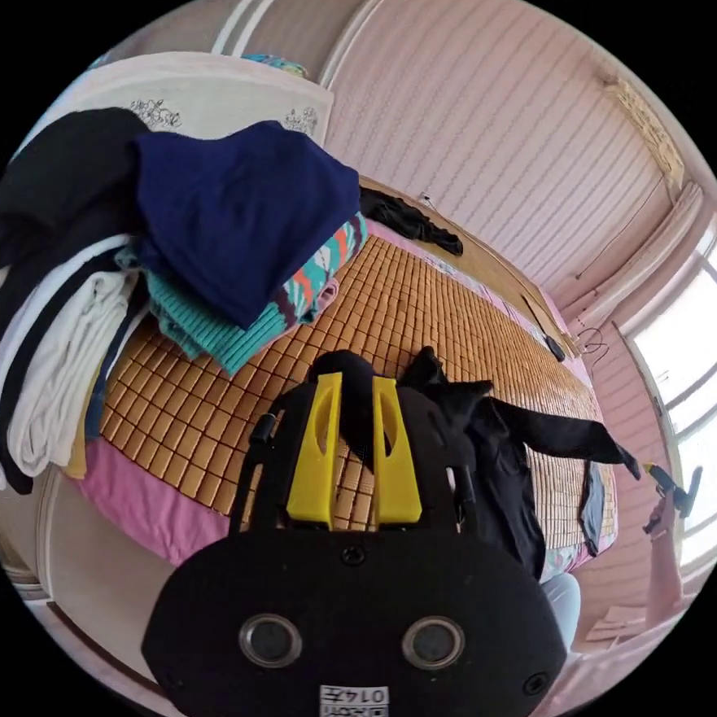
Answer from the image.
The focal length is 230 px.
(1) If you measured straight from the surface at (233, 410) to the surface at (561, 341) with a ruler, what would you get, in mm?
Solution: 1629
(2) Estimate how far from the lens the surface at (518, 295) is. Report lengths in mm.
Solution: 1093
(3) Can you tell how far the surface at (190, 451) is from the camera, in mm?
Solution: 223
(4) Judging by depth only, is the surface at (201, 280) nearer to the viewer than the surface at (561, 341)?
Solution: yes
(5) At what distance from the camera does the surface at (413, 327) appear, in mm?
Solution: 507
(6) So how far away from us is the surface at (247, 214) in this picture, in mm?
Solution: 201
